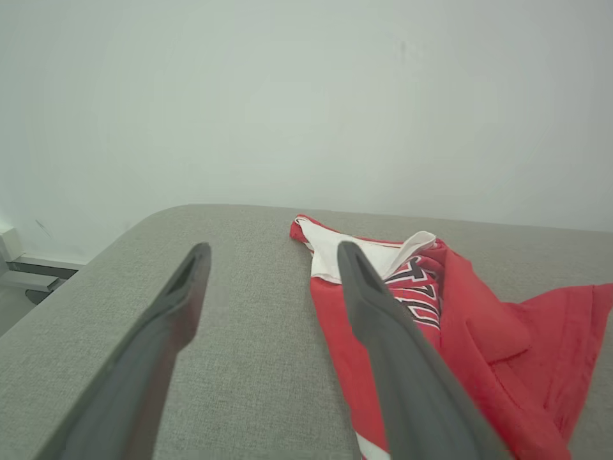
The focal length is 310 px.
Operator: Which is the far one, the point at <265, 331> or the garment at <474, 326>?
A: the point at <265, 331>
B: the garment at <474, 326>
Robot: A: the point at <265, 331>
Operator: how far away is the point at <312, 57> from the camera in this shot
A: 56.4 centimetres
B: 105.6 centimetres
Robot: A: 56.4 centimetres
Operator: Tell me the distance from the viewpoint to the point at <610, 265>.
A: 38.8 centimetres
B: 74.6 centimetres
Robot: A: 38.8 centimetres
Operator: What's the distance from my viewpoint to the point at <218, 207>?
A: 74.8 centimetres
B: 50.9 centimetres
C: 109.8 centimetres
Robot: B: 50.9 centimetres
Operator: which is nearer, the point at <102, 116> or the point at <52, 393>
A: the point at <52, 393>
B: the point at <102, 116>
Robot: A: the point at <52, 393>
